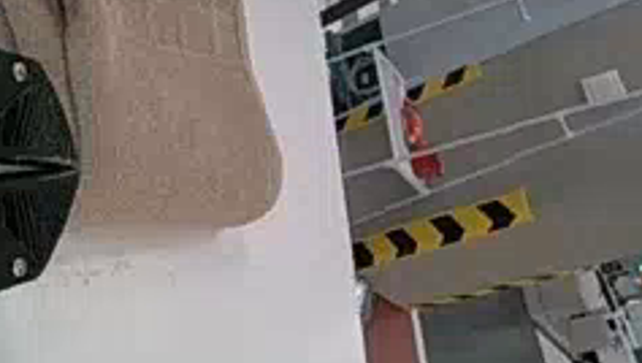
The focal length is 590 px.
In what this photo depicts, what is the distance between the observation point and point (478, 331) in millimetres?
4251

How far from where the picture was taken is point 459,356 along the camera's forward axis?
3.68 meters

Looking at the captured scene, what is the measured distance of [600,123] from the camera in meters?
2.00

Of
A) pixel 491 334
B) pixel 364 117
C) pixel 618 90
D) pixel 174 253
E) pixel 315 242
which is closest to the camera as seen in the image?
pixel 174 253

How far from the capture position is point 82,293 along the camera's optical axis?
28.0cm

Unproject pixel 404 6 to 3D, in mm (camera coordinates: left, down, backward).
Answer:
(-398, -844, -2851)

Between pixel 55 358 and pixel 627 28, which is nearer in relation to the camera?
pixel 55 358

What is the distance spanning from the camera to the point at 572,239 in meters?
2.41

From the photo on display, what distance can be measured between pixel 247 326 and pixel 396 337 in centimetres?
261.4

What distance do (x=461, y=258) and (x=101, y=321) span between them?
229.0cm

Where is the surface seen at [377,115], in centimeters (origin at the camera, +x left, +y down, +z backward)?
(-24.6, -29.6, -263.6)

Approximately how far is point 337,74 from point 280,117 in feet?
7.73

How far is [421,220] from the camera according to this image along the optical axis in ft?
7.60

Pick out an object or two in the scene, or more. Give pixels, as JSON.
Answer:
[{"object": "ribbed band", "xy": [185, 12]}]

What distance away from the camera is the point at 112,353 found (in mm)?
284

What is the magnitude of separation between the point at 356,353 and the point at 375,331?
2.27 m

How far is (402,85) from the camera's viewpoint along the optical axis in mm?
2442

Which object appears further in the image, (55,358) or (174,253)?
(174,253)
